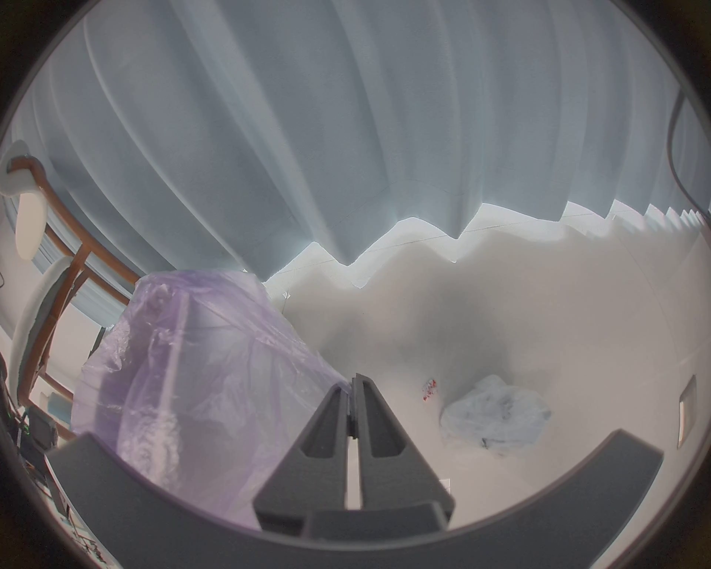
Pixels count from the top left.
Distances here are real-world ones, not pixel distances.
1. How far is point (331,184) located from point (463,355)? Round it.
12 inches
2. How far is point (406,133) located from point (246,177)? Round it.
11 inches
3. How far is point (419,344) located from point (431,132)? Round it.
12 inches
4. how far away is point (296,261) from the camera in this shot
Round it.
19 inches
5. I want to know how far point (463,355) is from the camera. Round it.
9 inches
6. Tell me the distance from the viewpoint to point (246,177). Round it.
12 inches
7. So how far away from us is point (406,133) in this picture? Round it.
10 inches
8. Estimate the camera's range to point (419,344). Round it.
10 inches
